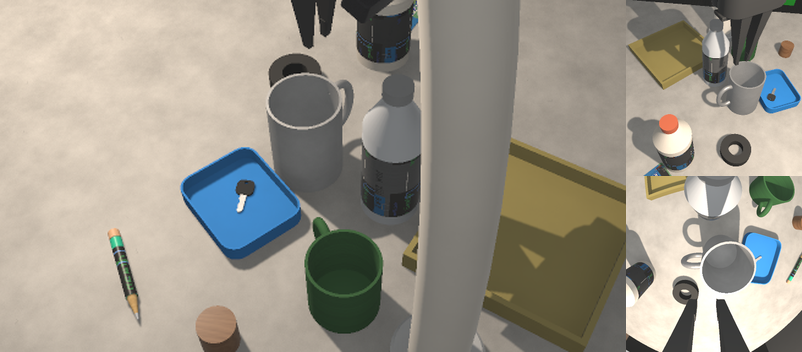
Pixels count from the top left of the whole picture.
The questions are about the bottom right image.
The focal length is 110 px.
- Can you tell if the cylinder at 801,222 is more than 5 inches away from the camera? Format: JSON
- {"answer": true}
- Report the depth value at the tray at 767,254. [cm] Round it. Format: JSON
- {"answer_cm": 26}
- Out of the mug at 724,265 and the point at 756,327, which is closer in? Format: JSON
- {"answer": "mug at 724,265"}
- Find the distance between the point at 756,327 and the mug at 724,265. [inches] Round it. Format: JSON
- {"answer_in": 12}
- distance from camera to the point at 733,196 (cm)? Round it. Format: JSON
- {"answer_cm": 9}
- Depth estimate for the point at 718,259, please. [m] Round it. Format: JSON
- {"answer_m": 0.26}
